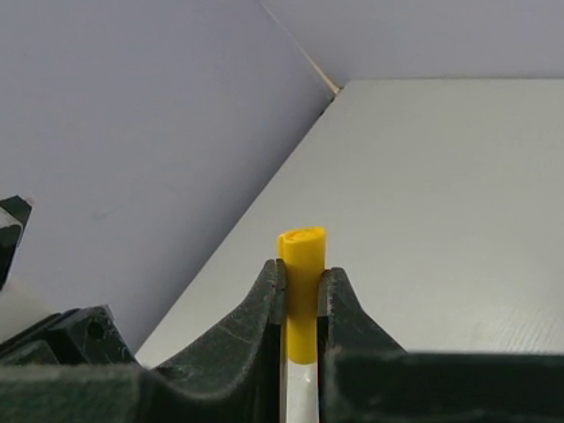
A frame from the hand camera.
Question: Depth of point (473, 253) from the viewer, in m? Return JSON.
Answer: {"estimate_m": 0.47}

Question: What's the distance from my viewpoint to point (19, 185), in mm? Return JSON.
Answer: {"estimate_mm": 691}

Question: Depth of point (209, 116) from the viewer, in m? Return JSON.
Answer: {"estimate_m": 0.81}

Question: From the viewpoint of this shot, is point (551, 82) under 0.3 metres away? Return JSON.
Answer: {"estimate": false}

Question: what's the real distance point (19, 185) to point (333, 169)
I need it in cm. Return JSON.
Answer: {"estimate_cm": 40}

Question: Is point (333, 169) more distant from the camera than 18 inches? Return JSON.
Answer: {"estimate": true}

